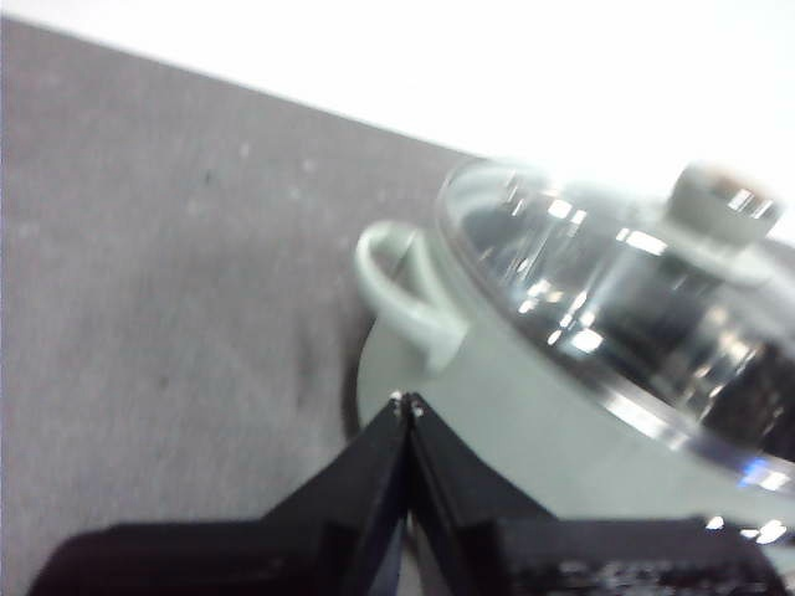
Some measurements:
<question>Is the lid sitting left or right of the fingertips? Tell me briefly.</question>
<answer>right</answer>
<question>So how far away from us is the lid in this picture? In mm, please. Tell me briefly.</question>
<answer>Looks like 329 millimetres.</answer>
